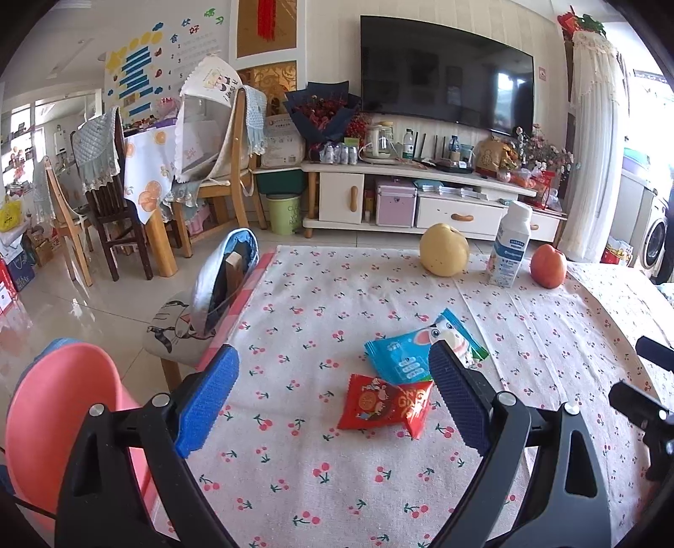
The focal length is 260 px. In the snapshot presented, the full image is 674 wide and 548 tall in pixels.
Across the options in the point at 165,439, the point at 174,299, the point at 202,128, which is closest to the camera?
the point at 165,439

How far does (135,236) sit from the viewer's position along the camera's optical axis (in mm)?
1078

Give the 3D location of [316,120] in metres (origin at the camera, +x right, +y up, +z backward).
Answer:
(-0.085, 0.828, -1.201)

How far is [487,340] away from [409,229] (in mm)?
1224

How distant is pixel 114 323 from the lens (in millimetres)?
901

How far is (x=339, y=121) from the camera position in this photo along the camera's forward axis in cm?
123.6

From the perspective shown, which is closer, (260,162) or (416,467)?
(416,467)

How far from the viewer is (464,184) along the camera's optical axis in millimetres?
1342

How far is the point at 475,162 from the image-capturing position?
4.593 feet

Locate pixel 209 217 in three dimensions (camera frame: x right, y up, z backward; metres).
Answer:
(-0.899, 0.426, -1.705)

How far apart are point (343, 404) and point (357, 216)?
1.305m

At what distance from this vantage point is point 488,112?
120.1 centimetres

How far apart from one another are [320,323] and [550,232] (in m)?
1.855

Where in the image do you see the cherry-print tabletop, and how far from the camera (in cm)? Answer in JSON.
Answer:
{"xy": [319, 304], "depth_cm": 32.6}

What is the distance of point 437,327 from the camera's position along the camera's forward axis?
0.248 m

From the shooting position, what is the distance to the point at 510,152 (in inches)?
50.21

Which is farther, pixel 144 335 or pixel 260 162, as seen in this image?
pixel 260 162

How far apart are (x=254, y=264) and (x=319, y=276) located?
0.808 feet
